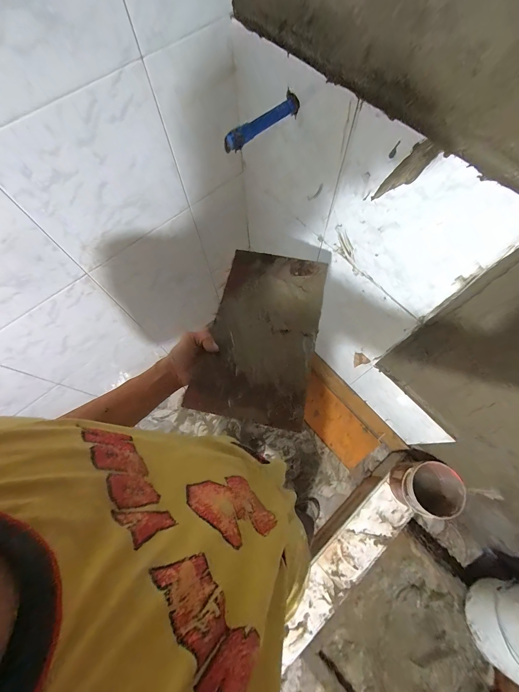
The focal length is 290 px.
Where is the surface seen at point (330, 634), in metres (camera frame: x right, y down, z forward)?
(0.252, 1.027, 1.022)

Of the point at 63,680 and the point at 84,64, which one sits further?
the point at 84,64

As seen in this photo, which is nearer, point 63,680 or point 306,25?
point 63,680

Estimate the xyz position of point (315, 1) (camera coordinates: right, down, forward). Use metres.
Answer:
(0.081, -0.500, 0.417)

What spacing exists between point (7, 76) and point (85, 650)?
23.49 inches

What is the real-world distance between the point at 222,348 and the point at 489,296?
1.528 ft

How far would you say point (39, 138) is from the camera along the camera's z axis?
1.433 feet

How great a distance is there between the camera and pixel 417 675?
38.70 inches

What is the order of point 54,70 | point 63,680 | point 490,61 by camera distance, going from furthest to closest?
point 54,70
point 490,61
point 63,680

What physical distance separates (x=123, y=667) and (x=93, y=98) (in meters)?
0.68

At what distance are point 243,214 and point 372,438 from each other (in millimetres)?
1057

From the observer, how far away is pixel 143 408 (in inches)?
19.66

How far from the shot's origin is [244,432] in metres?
1.39

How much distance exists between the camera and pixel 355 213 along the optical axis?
22.33 inches

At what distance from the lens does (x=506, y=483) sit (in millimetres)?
808

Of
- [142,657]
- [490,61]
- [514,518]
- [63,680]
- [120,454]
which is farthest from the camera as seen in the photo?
[514,518]

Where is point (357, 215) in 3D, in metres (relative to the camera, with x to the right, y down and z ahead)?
(0.194, -0.257, 0.567)

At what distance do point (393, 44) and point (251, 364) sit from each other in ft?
1.58

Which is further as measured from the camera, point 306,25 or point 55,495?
point 306,25

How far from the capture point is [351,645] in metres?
1.01

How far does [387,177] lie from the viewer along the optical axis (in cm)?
46.4

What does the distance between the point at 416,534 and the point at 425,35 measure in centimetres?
141.7

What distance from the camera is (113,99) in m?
0.48
